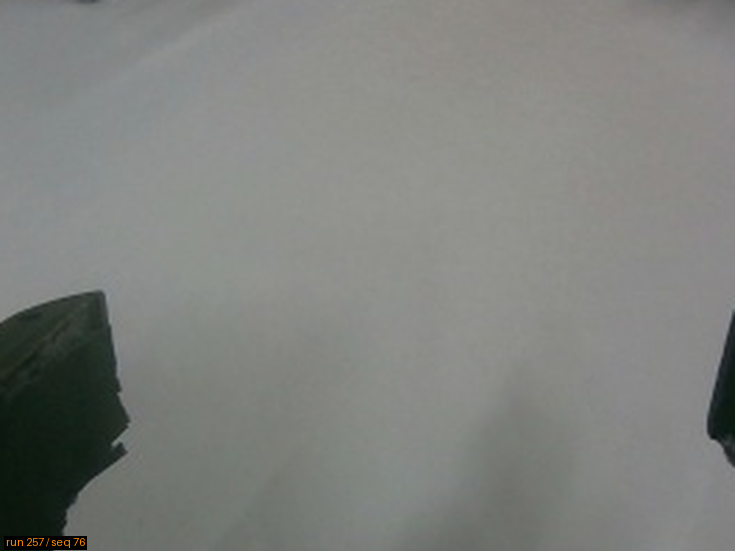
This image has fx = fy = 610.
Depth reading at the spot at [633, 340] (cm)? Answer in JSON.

{"answer_cm": 17.1}

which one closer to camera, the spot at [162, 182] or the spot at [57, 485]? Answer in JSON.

{"answer": "spot at [57, 485]"}

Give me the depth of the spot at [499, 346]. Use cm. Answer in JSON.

{"answer_cm": 16.3}

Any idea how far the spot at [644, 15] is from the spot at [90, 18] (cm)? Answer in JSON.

{"answer_cm": 24.4}

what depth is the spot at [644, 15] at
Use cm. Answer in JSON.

{"answer_cm": 29.0}

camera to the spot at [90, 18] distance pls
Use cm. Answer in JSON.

{"answer_cm": 22.6}

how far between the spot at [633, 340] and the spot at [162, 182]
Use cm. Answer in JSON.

{"answer_cm": 14.4}

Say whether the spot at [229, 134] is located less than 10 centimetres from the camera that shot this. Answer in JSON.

{"answer": false}

